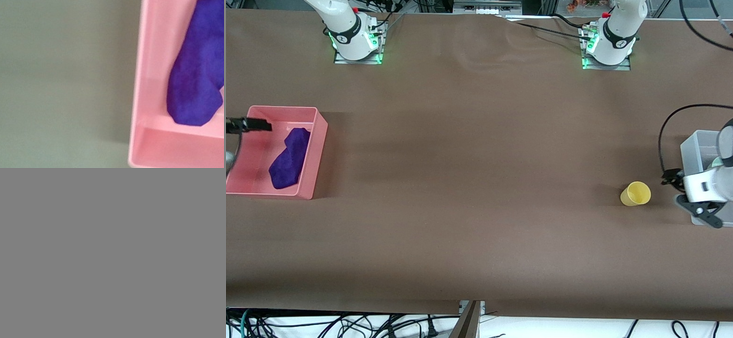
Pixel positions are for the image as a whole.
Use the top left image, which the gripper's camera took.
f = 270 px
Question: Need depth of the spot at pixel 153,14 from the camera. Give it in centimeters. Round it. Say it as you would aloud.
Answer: forty centimetres

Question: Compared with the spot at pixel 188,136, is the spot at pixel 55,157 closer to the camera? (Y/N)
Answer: N

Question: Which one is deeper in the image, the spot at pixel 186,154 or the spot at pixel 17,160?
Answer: the spot at pixel 17,160

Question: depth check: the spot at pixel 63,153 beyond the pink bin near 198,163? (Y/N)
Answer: Y

